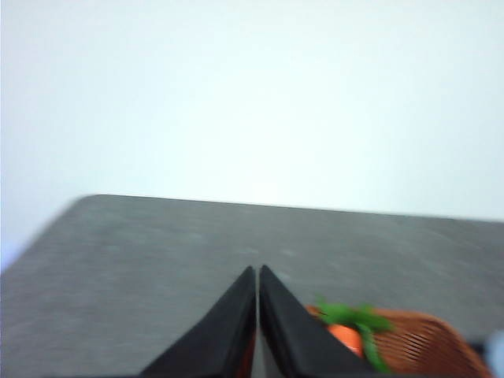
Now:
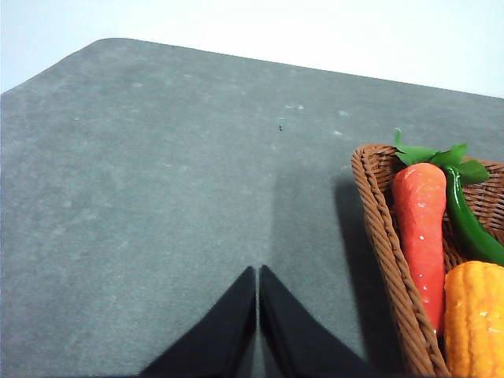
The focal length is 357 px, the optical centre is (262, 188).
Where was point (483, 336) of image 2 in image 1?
out of view
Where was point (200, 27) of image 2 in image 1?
[165, 182]
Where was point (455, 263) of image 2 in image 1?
out of view
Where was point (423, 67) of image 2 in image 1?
[352, 198]
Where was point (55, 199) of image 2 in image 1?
out of view
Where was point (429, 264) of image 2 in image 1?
out of view
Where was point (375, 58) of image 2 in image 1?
[312, 195]
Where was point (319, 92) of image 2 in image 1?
[268, 231]
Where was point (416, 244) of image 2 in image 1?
out of view
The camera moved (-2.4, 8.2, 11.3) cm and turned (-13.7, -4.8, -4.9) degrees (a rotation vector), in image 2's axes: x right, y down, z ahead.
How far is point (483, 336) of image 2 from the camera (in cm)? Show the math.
Same point in image 1: out of view, so can't triangulate
Depth by eye ≈ 18.6 cm
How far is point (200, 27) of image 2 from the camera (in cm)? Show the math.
Same point in image 1: (165, 182)
Lens distortion: small
Corrected for the turn = (165, 182) rotated by (13.7, 4.8, 4.9) degrees = (198, 88)
Parallax in y = 88 - 27 = 61 px
Pixels from centre = 88 - 188 = -100 px
Depth = (focal length × move down - pixels from centre × move ahead) / parallax = (357 × 8.2 - (-100) × 11.3) / 61 = (2927.4 - (-1130)) / 61 = 4057.4 / 61 = 66.5 cm
